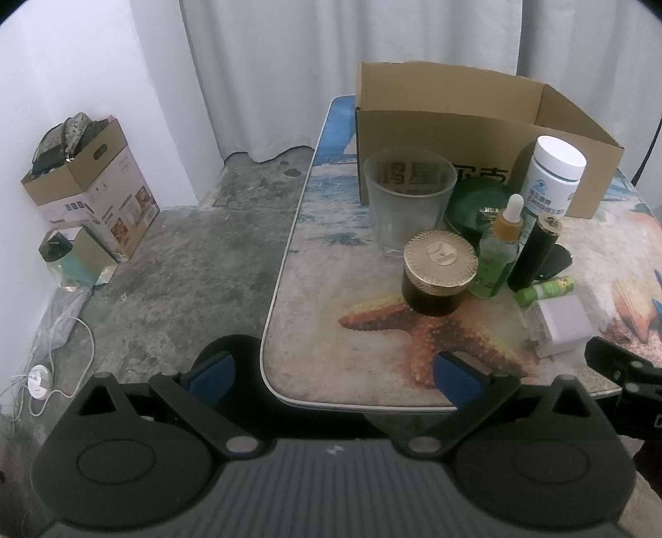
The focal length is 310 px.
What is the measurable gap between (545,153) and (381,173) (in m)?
0.159

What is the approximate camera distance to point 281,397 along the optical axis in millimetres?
218

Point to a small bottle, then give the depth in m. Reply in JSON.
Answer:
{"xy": [495, 260], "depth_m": 0.213}

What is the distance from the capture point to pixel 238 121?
1.239m

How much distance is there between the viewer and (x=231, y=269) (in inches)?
38.10

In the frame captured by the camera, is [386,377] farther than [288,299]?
No

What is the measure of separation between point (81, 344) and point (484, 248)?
4.035 feet

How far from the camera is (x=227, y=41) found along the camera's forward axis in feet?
2.989

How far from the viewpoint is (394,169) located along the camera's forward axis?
281mm

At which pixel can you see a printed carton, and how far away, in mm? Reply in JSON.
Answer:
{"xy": [91, 186], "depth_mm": 804}

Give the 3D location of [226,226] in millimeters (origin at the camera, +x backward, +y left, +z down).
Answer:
(-1096, 404, -195)

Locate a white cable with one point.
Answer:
(93, 344)

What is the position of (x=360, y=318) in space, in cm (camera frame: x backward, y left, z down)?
(-25.3, -2.1, 3.3)

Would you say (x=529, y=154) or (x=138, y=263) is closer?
(x=529, y=154)

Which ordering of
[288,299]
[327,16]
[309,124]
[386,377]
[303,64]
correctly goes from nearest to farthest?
1. [386,377]
2. [288,299]
3. [327,16]
4. [303,64]
5. [309,124]

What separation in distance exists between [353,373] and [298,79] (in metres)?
1.225

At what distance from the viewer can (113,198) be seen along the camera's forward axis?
92.1 cm

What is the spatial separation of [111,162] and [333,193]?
1042 millimetres

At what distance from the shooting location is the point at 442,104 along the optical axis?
1.370 feet

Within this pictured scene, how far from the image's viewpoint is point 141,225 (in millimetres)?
1101
